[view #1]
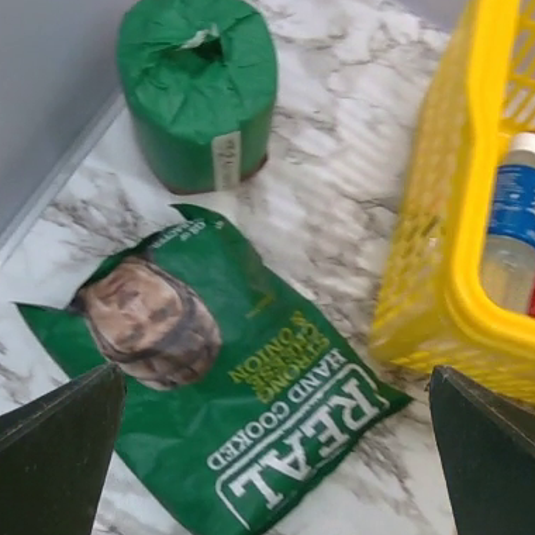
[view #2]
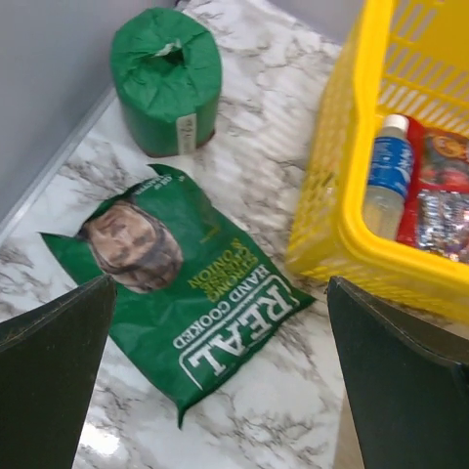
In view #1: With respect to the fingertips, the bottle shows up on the right side of the frame.
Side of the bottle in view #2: right.
